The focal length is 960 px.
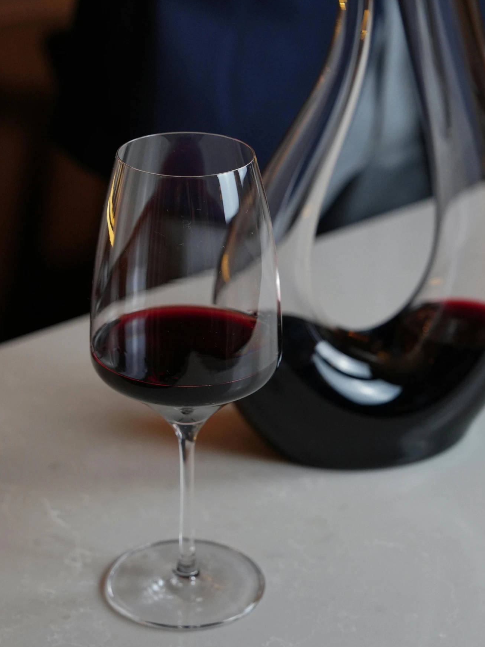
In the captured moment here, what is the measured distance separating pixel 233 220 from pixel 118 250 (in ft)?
0.19

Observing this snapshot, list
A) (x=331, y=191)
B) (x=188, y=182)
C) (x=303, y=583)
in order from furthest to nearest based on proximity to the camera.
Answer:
(x=331, y=191)
(x=303, y=583)
(x=188, y=182)

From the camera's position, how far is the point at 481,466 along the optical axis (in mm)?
652

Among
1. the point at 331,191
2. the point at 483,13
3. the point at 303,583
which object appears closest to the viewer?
the point at 303,583

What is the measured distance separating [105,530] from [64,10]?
99.2 inches

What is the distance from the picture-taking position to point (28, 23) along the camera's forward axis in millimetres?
2819

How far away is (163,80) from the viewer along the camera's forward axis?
1.69 m

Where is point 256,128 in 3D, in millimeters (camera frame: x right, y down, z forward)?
(25, -358, 1760)

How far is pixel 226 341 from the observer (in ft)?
1.52

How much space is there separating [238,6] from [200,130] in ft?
0.76

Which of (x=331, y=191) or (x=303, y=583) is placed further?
(x=331, y=191)

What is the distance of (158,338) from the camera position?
46cm

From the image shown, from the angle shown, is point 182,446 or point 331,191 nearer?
point 182,446

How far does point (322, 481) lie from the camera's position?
627 millimetres

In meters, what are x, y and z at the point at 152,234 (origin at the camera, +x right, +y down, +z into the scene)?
(-0.04, -0.04, 0.44)

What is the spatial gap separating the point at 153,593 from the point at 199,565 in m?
0.03

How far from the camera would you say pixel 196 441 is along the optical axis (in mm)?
669

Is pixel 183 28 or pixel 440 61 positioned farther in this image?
pixel 183 28

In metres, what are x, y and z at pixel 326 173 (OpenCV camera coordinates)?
(0.06, -0.10, 0.63)

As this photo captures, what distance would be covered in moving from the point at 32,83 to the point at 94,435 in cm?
228

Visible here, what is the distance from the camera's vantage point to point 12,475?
0.63 meters

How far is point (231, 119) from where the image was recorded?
1.74 m

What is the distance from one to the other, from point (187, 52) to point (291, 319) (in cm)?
116
